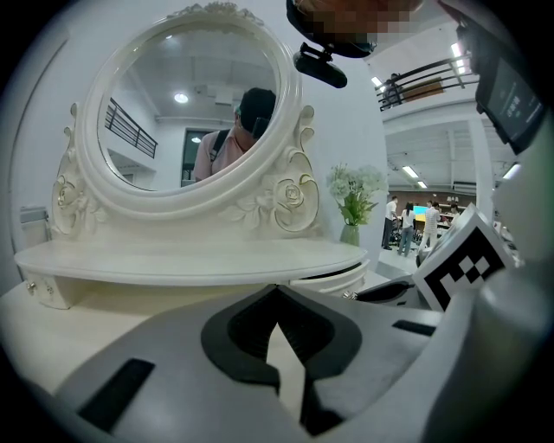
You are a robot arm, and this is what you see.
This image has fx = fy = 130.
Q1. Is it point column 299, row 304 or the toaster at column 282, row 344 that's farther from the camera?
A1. Toaster not visible.

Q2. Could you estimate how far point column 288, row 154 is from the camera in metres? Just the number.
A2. 0.246

